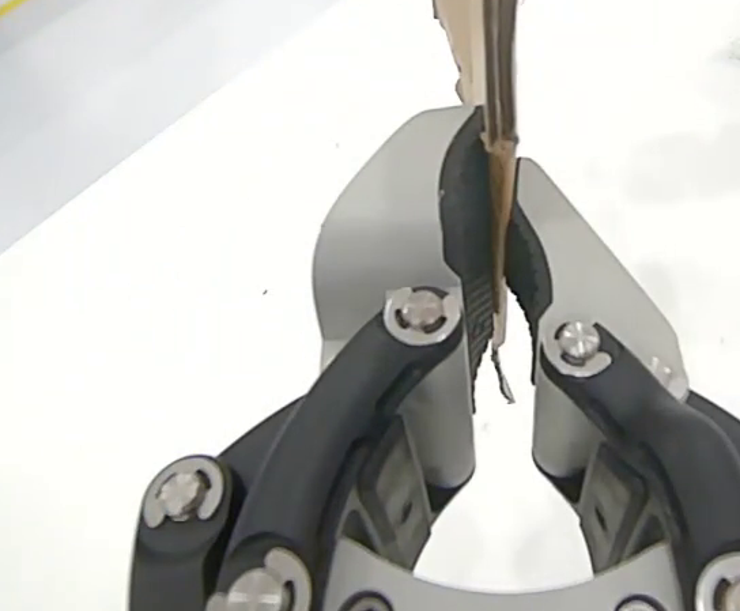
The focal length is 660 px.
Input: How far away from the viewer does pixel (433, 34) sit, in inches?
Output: 17.9 inches.
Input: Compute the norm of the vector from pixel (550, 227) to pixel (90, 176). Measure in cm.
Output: 181.0 centimetres.
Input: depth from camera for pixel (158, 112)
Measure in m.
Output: 1.794 metres.
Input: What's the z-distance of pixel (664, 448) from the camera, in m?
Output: 0.072 metres.
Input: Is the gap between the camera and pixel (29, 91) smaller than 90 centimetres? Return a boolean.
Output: False
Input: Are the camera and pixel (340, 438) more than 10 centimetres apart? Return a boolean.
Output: False
